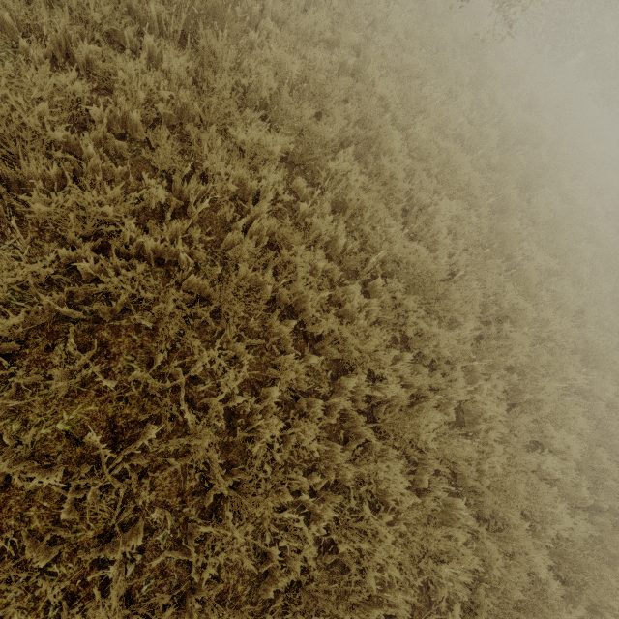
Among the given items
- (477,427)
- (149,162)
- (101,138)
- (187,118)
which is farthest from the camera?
(477,427)

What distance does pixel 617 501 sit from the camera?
5648 mm

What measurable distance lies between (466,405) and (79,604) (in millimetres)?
4712

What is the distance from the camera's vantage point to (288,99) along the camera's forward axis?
4230 millimetres

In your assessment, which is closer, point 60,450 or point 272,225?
point 60,450

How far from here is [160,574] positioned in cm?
240

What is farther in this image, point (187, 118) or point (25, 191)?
point (187, 118)

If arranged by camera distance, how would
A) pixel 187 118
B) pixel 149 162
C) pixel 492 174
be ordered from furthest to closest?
pixel 492 174
pixel 187 118
pixel 149 162

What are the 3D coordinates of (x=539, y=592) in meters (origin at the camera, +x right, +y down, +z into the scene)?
(3.10, 3.82, 4.18)

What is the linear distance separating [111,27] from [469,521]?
7.04 meters

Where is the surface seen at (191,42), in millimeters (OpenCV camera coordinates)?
(-1649, -3723, 4309)

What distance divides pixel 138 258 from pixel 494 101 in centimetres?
1051

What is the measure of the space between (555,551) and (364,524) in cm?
389

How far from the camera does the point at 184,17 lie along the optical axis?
388 cm

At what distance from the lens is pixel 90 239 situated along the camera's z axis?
2.89 meters

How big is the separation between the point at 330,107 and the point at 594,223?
1005 cm

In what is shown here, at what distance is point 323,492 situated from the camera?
3.15m

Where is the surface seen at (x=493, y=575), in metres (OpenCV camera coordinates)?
(2.18, 3.16, 3.67)

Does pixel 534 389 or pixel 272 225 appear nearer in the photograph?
pixel 272 225

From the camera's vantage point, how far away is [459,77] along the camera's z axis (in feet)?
27.6

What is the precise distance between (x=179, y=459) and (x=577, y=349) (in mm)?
8489

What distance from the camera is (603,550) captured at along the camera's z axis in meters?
4.71

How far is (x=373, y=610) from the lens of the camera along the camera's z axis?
293 centimetres
